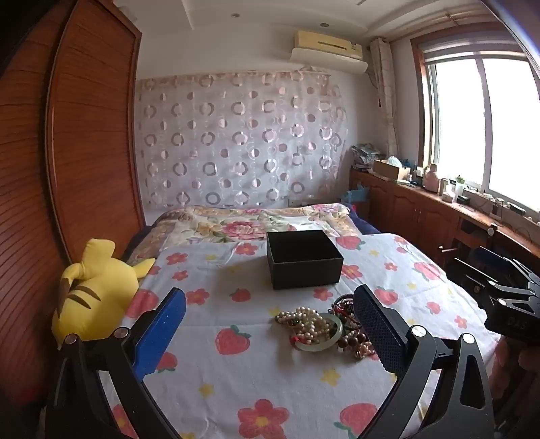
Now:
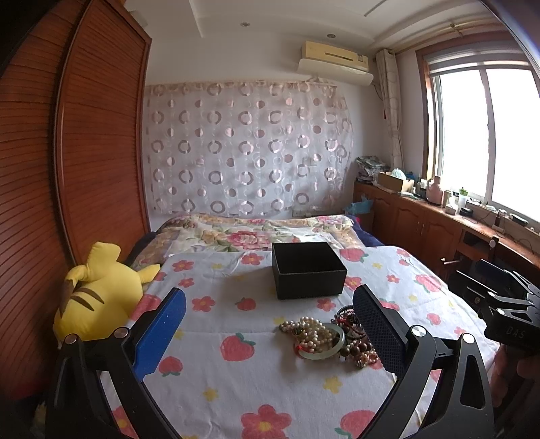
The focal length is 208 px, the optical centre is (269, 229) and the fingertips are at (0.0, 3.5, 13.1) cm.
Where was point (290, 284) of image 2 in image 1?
[285, 274]
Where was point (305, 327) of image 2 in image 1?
[301, 318]
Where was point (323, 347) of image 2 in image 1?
[321, 339]
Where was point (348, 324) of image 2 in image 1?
[346, 313]
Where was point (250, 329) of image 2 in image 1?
[245, 321]
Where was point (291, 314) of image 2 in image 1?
[286, 305]
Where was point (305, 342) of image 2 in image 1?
[302, 333]
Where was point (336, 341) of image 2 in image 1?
[333, 332]
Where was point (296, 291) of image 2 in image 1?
[292, 281]
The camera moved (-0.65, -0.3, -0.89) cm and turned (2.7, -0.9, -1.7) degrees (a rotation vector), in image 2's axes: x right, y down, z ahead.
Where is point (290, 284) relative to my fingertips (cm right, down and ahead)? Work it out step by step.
Same point in image 1: (285, 274)
Lens distortion: small
With the camera's turn undone = (285, 274) rotated by (-2.7, 0.9, 1.7) degrees = (287, 285)
Parallax in x = 287 - 290 = -3 px, too small to triangulate
Depth: about 35.2 cm
Right of the camera: about 3.5 cm
Down from the camera: about 9.6 cm
Offset = (right, down, depth) - fingertips = (3.5, 9.6, 35.2) - (0.0, 3.5, 13.1) = (3.5, 6.1, 22.1) cm
Between the fingers? no
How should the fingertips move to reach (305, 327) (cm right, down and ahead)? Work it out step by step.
Same point in image 1: (301, 318)
Lens distortion: small
With the camera's turn undone = (301, 318) rotated by (-2.7, 0.9, 1.7) degrees = (302, 331)
Parallax in y = 331 - 327 = 4 px, too small to triangulate
Depth: about 27.9 cm
Right of the camera: about 5.3 cm
Down from the camera: about 14.4 cm
Offset = (right, down, depth) - fingertips = (5.3, 14.4, 27.9) - (0.0, 3.5, 13.1) = (5.3, 10.9, 14.8) cm
Between the fingers? no
